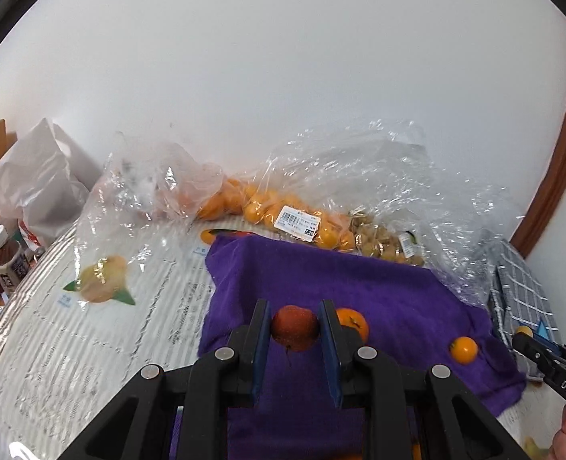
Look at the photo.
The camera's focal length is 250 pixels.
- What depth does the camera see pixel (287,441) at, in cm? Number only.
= 10.4
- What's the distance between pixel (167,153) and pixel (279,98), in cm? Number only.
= 19.4
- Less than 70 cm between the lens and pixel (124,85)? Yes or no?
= yes
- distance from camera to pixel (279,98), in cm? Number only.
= 34.9
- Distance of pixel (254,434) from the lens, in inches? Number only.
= 4.2
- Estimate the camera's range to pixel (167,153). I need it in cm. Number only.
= 26.1
